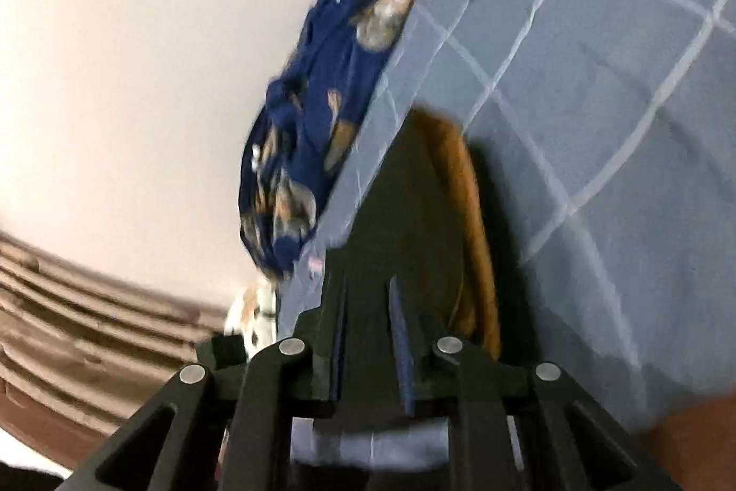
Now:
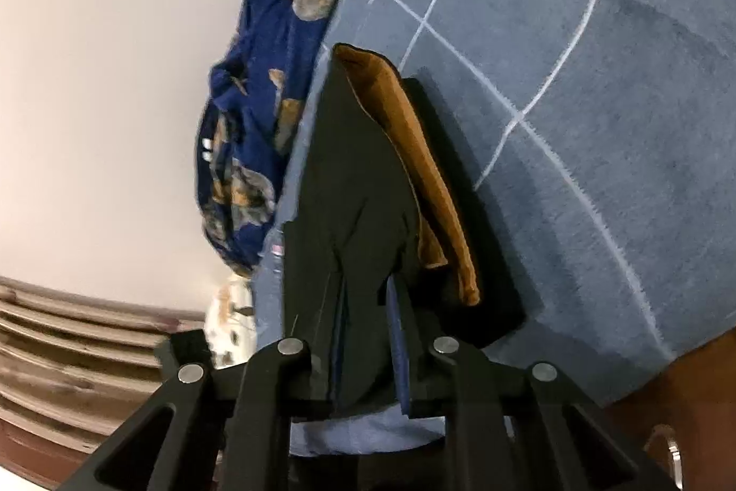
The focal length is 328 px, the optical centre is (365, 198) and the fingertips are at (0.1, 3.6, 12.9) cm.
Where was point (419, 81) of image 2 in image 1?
[481, 149]
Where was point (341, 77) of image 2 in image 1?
[414, 140]
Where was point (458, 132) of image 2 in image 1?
[511, 207]
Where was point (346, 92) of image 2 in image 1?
[418, 157]
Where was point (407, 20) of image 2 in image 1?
[473, 80]
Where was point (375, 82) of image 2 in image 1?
[442, 145]
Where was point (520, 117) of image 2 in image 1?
[570, 210]
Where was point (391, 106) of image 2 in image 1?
[455, 171]
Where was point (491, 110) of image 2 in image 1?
[545, 197]
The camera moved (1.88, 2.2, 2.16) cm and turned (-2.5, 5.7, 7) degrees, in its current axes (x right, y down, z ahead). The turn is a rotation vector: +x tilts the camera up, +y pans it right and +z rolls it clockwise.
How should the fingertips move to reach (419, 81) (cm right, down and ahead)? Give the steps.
Same point in image 1: (481, 149)
Lens distortion: too large to triangulate
Estimated depth: about 20.3 cm
Right of the camera: about 3.5 cm
Down from the camera: about -7.7 cm
From the fingertips = (right, down, depth) - fingertips = (3.5, -7.7, 20.3) - (0.1, 3.6, 12.9) = (3.4, -11.3, 7.4) cm
Between the fingers? no
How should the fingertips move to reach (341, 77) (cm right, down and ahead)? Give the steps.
Same point in image 1: (414, 140)
Lens distortion: too large to triangulate
Estimated depth: about 18.4 cm
Right of the camera: about -1.4 cm
Down from the camera: about -7.1 cm
From the fingertips = (right, down, depth) - fingertips = (-1.4, -7.1, 18.4) - (0.1, 3.6, 12.9) = (-1.5, -10.7, 5.5) cm
Between the fingers? no
